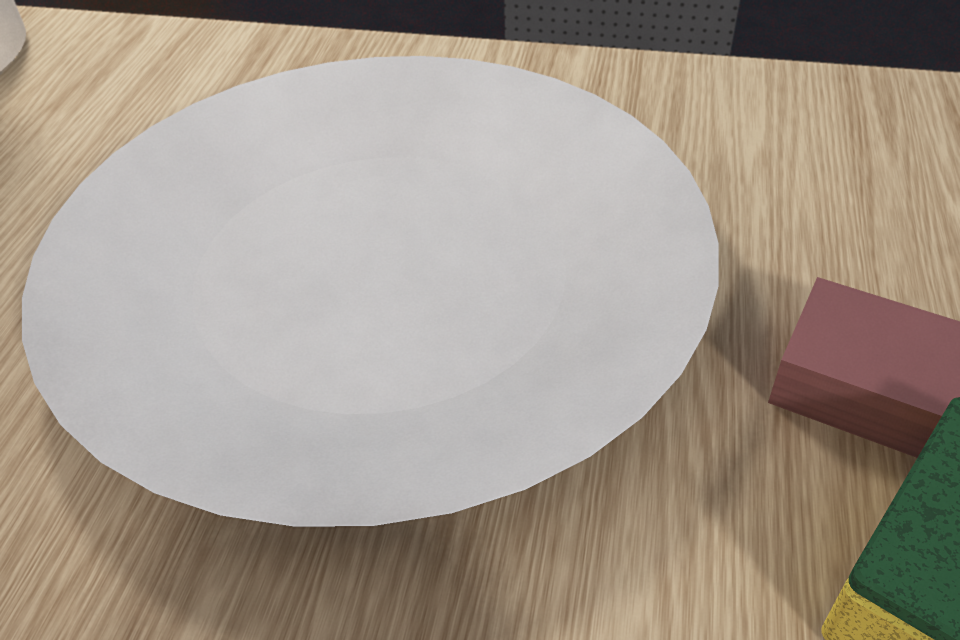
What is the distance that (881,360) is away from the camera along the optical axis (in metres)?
0.236

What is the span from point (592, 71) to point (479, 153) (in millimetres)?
79

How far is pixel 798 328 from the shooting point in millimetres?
244

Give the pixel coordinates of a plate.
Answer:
(370, 291)

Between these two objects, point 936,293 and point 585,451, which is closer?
point 585,451

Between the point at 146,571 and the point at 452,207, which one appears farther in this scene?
the point at 452,207

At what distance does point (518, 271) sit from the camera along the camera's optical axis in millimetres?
284

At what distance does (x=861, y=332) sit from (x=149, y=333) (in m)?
0.200

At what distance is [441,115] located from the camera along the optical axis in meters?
0.334

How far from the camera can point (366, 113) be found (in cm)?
33.6

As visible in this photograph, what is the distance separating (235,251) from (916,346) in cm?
20.5

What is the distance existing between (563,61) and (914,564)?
257mm

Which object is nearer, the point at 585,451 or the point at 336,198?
the point at 585,451

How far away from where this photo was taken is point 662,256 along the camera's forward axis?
0.889ft

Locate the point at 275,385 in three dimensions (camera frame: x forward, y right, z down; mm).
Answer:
(255, -58, 18)

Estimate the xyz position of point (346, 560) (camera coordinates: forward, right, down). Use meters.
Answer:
(0.220, -0.033, 0.059)

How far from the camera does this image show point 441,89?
1.111ft

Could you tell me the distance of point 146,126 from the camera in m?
0.354
